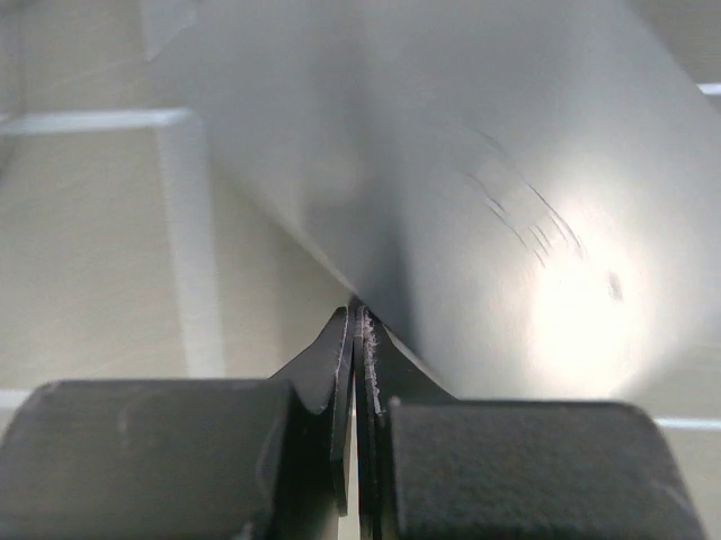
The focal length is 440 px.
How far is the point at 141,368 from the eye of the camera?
170 millimetres

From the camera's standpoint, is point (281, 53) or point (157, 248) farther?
point (157, 248)

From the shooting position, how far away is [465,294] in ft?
0.469

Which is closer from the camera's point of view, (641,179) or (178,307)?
(641,179)

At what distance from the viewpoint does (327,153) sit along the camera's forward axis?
0.142 metres

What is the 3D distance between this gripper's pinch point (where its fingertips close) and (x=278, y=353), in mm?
33

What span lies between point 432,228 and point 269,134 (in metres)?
0.061

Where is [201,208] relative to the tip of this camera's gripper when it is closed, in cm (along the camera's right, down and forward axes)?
(-5.3, -3.9, 0.4)

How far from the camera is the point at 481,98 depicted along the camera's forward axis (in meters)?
0.133

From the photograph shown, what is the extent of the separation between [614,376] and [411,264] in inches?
3.09

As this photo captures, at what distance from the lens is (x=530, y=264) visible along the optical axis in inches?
5.41

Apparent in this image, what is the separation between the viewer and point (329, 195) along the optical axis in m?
0.144

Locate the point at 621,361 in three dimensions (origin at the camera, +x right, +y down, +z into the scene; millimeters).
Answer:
(86, 31, 146)

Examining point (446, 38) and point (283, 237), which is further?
point (283, 237)

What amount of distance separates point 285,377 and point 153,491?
5.9cm

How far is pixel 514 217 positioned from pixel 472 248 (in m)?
0.016

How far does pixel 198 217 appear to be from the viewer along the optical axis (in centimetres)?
15.4

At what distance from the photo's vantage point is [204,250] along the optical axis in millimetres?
157

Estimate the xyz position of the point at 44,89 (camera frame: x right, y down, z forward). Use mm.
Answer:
(-110, -63, 152)

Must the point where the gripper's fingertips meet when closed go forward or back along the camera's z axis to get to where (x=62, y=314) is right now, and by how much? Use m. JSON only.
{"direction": "forward", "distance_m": 0.020}

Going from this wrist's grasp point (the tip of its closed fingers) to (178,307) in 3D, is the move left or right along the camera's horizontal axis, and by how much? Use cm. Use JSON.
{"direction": "left", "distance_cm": 6.5}

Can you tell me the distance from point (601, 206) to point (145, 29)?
0.512ft

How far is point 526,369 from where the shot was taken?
148 millimetres

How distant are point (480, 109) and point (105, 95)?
0.125 m

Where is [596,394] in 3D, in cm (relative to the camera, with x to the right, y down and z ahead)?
(8.0, 4.3, 15.0)
